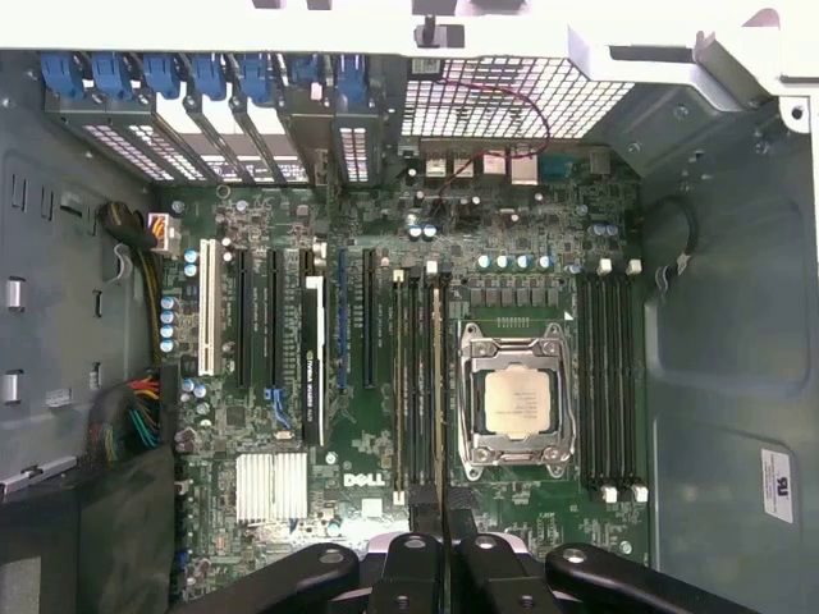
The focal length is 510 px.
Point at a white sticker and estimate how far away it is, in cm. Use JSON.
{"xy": [778, 485], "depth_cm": 22.9}
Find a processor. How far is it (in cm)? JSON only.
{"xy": [518, 399], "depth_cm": 33.0}
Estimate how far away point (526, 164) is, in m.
0.316
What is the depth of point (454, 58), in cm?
19.3
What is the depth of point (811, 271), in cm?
21.0
